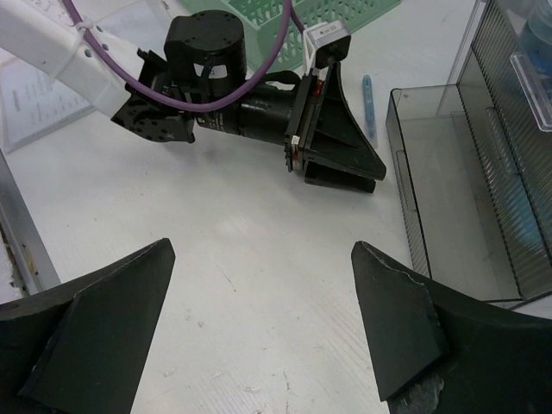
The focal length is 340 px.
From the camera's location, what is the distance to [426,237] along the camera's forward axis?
0.350m

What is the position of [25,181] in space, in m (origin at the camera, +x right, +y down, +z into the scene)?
(-0.361, -0.044, 0.481)

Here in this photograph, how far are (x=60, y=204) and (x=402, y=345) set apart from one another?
485 millimetres

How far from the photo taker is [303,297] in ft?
1.126

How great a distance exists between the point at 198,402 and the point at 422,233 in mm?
265

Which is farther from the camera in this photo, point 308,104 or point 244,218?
point 244,218

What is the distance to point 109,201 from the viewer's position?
0.439 m

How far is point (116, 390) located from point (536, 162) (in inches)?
11.33

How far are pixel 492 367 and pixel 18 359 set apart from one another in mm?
84

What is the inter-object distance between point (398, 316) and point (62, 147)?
55.2 cm

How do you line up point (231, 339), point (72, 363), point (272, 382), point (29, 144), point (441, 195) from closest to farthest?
1. point (72, 363)
2. point (272, 382)
3. point (231, 339)
4. point (441, 195)
5. point (29, 144)

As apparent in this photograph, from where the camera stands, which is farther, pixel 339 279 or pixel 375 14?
pixel 375 14

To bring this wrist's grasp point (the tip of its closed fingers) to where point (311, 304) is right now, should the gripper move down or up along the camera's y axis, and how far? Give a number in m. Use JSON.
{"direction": "down", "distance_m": 0.076}

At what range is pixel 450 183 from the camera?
0.376 meters

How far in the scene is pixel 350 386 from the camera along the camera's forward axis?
0.300 m

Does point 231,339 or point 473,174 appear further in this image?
point 473,174

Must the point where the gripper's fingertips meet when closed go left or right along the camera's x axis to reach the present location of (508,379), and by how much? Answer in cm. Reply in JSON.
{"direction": "right", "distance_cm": 4.5}

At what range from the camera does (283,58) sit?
0.475 m

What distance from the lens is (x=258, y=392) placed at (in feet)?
1.016

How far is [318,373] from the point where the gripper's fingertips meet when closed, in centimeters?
21.2

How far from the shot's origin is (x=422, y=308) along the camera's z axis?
8.1 centimetres

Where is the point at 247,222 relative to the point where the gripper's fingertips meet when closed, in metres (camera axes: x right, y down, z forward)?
(-0.027, -0.005, 0.244)

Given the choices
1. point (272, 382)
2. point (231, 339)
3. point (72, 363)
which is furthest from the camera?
point (231, 339)

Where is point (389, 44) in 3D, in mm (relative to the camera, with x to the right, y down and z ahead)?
(167, -247, 494)

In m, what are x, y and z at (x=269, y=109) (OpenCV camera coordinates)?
(-0.007, -0.104, 0.340)

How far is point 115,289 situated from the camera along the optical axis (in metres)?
0.098

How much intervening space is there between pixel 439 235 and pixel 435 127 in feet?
0.476
